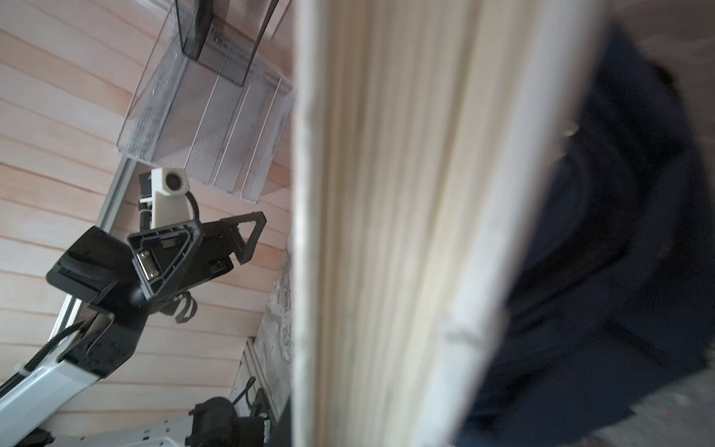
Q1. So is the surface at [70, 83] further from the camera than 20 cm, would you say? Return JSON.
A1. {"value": true}

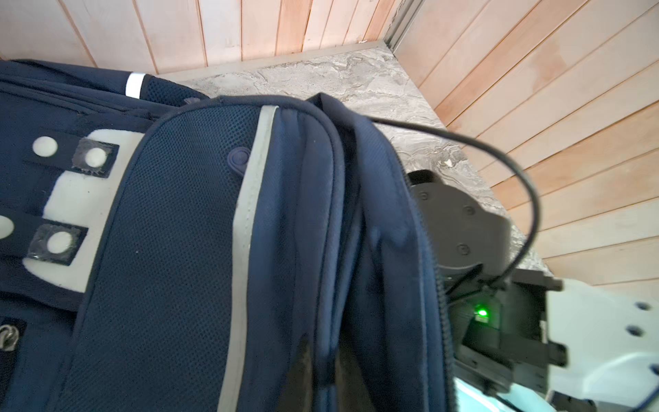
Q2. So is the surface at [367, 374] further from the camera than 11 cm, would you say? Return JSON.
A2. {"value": false}

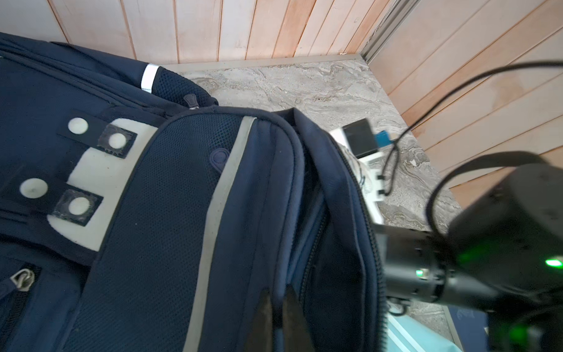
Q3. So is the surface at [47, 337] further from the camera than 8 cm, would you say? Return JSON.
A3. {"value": true}

